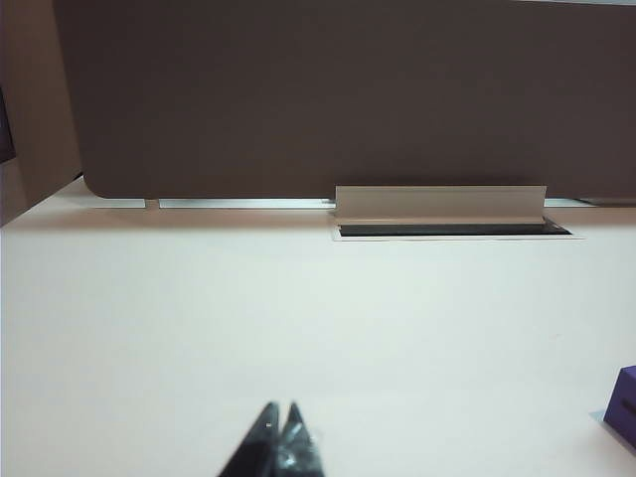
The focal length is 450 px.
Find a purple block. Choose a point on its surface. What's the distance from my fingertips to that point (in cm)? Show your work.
Where the fingertips would meet: at (282, 420), depth ≈ 9.5 cm
Purple block: at (621, 409), depth ≈ 33.4 cm
Forward = object depth - fingertip depth = 33.4 - 9.5 = 23.9 cm
Right of the fingertips ≈ 22.7 cm
Down from the fingertips ≈ 8.8 cm
Total distance = √(forward² + right² + down²) = √(23.9² + 22.7² + 8.8²) = 34.1 cm
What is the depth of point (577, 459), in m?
0.315
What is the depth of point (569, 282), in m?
0.570
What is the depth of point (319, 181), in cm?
78.8
